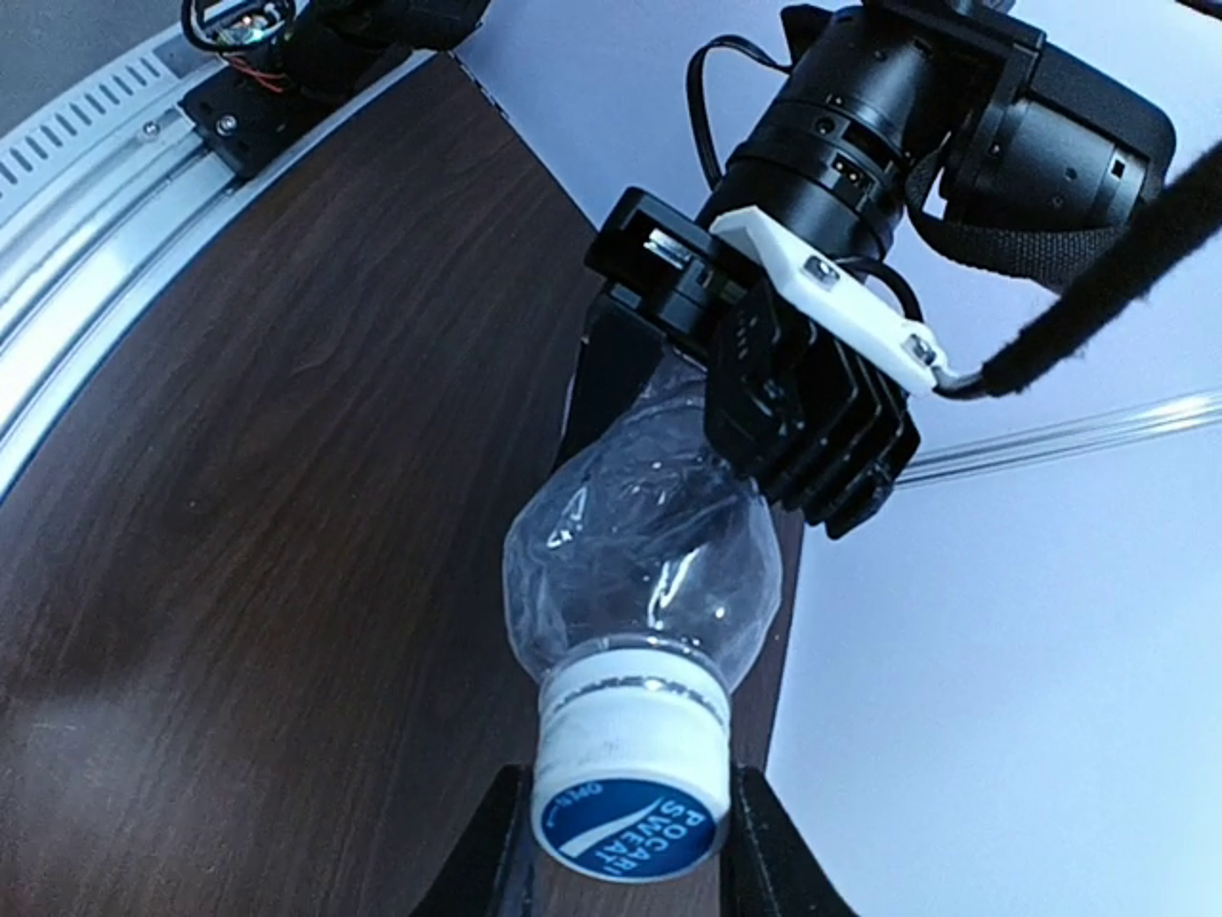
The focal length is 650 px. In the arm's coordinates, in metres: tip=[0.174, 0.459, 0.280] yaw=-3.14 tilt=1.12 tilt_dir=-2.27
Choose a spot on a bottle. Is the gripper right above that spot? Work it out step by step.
Bottle: pixel (642, 558)
Spot straight below the gripper: (183, 691)
Offset right in the picture ≈ 0.008 m
Offset up in the picture ≈ 0.042 m
Picture right, in the arm's axes = (cos(yaw), sin(yaw)) = (cos(-3.14), sin(-3.14)) = (-1.000, -0.002)
Picture up, in the arm's axes = (-sin(yaw), cos(yaw)) = (0.002, -1.000)
Move = offset right * picture right + offset up * picture up = 0.008 * (-1.000, -0.002) + 0.042 * (0.002, -1.000) = (-0.008, -0.042) m
Target = tip + move = (0.174, 0.459) + (-0.008, -0.042) = (0.166, 0.417) m
Length of the move = sqrt((-0.008)^2 + (-0.042)^2) = 0.043 m
Lined up (within 0.02 m)? 0.043 >= 0.02, so no
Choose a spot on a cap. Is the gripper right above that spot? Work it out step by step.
Cap: pixel (631, 803)
Spot straight below the gripper: (183, 691)
Offset right in the picture ≈ -0.015 m (measured in the arm's xy plane; from this camera angle, the point appears right of the landing spot)
Offset up in the picture ≈ 0.004 m
Picture right, in the arm's axes = (cos(yaw), sin(yaw)) = (cos(-3.14), sin(-3.14)) = (-1.000, -0.002)
Picture up, in the arm's axes = (-sin(yaw), cos(yaw)) = (0.002, -1.000)
Move = offset right * picture right + offset up * picture up = -0.015 * (-1.000, -0.002) + 0.004 * (0.002, -1.000) = (0.015, -0.004) m
Target = tip + move = (0.174, 0.459) + (0.015, -0.004) = (0.189, 0.455) m
Length of the move = sqrt(0.015^2 + (-0.004)^2) = 0.016 m
Lined up (within 0.02 m)? 0.016 < 0.02, so yes
